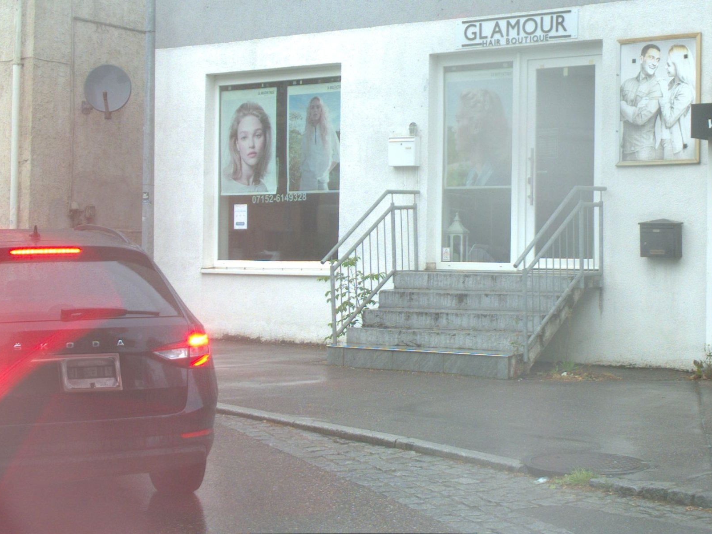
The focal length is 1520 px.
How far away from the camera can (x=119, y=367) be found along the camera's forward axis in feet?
24.0

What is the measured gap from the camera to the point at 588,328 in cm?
1551

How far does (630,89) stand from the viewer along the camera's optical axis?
15.2 meters

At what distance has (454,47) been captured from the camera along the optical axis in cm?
1654

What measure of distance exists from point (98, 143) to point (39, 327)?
49.1ft

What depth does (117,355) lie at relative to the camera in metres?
7.32

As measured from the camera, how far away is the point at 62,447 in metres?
7.25

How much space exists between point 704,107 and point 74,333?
9.04 metres

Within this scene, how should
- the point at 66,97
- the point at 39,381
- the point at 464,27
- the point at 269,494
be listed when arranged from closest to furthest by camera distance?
the point at 39,381, the point at 269,494, the point at 464,27, the point at 66,97

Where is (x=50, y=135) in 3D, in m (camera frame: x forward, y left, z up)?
(21.04, 4.21, 1.80)

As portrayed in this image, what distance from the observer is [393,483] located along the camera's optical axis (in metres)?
9.05

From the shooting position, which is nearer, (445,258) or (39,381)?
(39,381)

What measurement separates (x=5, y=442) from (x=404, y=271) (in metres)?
9.91

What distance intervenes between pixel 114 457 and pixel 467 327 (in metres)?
8.11

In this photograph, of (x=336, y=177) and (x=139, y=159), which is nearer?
(x=336, y=177)

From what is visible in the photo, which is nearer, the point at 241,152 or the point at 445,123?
the point at 445,123

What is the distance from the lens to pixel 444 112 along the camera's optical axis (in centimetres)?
1674

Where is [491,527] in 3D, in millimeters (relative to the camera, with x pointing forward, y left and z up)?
(7939, -704, -1346)

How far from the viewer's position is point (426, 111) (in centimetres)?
1674

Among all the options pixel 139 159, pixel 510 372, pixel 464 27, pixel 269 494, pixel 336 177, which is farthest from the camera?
pixel 139 159

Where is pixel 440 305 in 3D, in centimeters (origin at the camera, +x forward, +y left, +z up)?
(1558, -86, -40)

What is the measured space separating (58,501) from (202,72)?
12.2 meters

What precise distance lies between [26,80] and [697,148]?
33.2 ft
